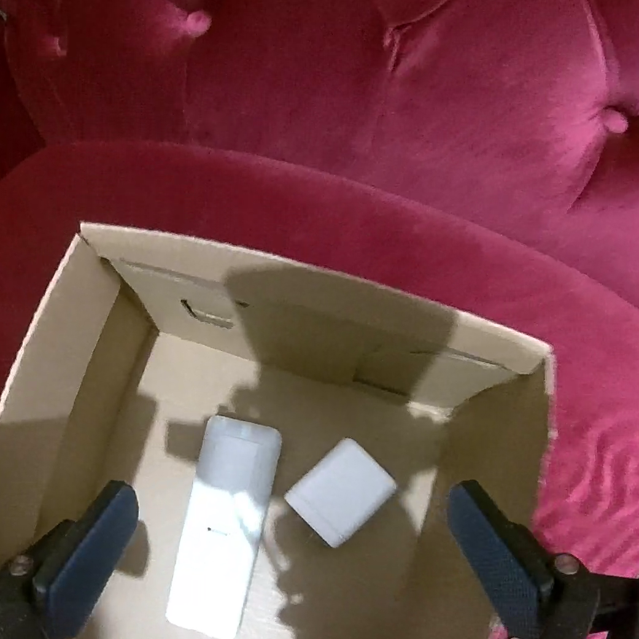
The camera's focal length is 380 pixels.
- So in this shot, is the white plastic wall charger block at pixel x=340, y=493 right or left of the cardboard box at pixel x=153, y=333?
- Right.
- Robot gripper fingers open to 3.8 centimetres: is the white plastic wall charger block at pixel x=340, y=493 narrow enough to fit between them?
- No.
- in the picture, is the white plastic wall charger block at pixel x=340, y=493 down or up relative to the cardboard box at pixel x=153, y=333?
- Down.
